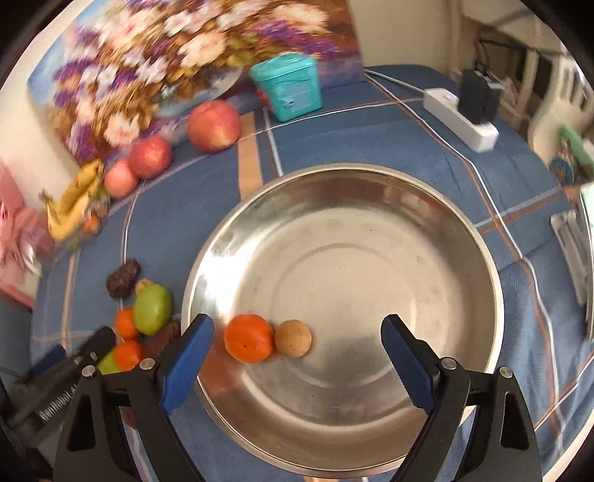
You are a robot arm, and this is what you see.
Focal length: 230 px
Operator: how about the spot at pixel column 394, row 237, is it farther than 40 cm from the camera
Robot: no
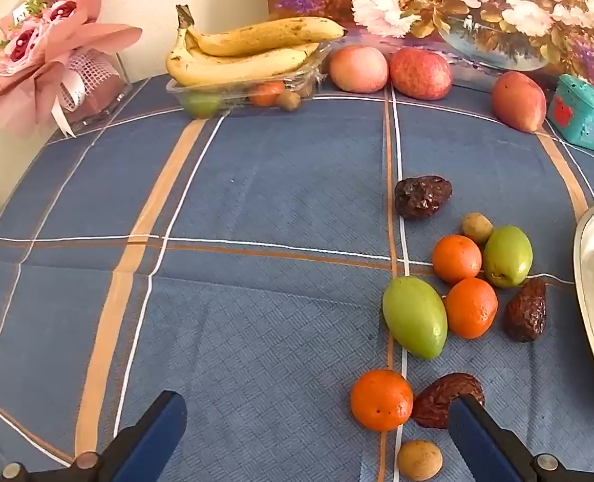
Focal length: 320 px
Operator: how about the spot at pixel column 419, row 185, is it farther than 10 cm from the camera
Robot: yes
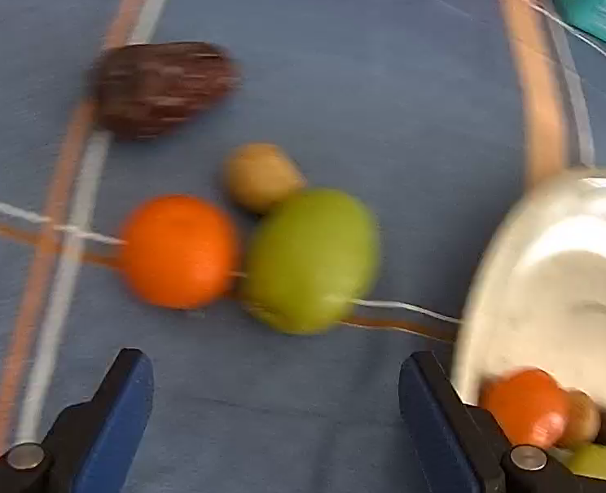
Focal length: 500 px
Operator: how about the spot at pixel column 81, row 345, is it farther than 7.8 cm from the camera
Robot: yes
